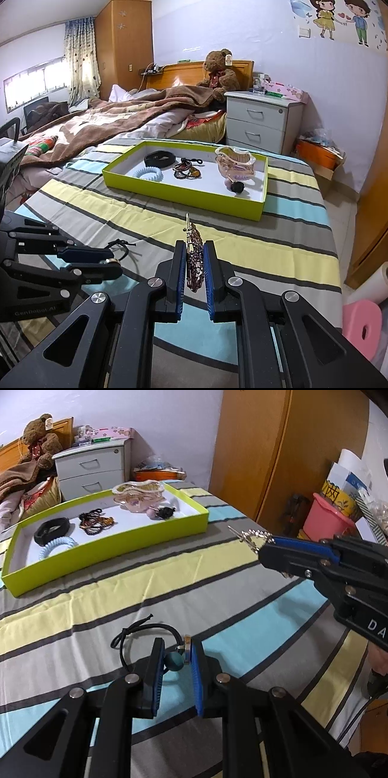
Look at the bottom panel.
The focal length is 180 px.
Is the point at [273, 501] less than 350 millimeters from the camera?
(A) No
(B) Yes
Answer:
(A) No
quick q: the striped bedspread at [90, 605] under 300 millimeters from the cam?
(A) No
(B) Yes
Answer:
(B) Yes
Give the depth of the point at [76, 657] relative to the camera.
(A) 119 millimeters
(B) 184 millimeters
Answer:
(A) 119 millimeters
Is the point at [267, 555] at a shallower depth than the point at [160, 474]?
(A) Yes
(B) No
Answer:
(A) Yes
